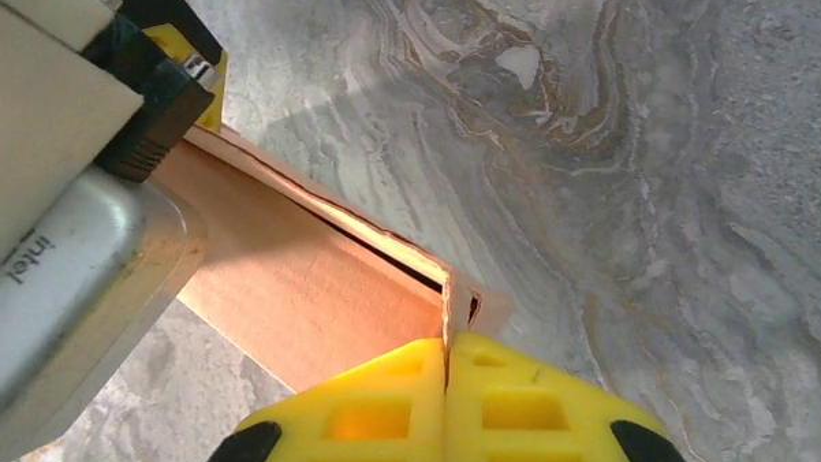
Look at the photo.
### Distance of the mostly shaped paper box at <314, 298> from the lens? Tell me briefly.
The range from the camera to the mostly shaped paper box at <314, 298> is 122 millimeters.

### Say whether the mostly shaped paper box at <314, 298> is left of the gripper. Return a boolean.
true

